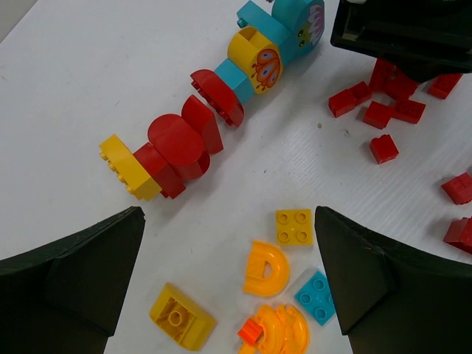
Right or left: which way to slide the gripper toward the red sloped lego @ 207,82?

left

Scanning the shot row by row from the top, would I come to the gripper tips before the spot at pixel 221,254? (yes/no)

yes

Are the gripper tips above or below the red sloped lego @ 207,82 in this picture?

below

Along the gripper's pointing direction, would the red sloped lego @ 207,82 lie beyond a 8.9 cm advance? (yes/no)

yes

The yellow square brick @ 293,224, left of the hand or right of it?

right

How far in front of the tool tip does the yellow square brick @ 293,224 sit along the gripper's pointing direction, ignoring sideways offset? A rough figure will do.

0.05 m

